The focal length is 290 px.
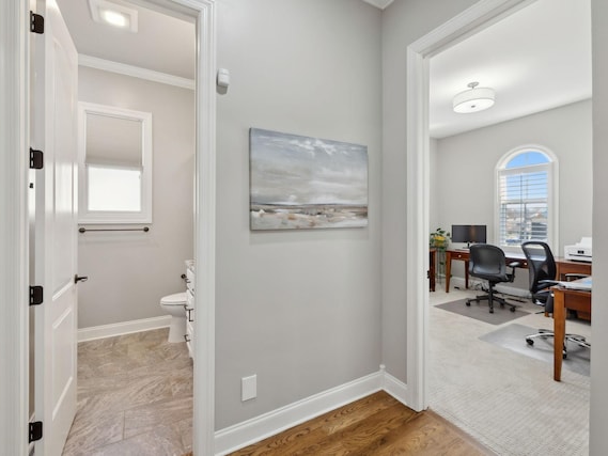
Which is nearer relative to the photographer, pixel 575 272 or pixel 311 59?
pixel 311 59

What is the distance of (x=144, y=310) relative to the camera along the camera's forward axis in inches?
132

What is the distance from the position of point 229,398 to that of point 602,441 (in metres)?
1.62

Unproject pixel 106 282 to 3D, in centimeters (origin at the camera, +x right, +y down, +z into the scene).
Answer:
(-211, 58, 317)

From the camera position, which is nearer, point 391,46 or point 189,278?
point 391,46

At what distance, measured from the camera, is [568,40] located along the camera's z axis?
2.67m

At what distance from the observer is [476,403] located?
2.02 metres

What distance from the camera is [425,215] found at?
1.96 metres

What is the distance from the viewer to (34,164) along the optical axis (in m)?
1.27

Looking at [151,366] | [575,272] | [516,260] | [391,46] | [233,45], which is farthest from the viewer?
[516,260]

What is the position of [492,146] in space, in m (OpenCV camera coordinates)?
(3.39, -1.46, 5.21)

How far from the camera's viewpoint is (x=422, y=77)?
6.34 feet

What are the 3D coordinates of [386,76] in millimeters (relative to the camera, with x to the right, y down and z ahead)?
(602, -1106, 2127)

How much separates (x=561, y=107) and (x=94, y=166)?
624cm

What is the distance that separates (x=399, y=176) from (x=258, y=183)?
998 millimetres

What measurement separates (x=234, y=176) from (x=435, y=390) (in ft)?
6.91

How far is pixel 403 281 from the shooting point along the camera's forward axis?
2.01 metres

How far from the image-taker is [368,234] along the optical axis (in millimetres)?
2123

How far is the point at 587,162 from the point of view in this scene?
4037mm

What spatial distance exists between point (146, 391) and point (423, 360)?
2002 mm

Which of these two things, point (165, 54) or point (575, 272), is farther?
point (575, 272)

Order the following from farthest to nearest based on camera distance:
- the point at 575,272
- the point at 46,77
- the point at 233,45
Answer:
the point at 575,272, the point at 233,45, the point at 46,77

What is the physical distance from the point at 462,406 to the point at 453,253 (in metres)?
3.84
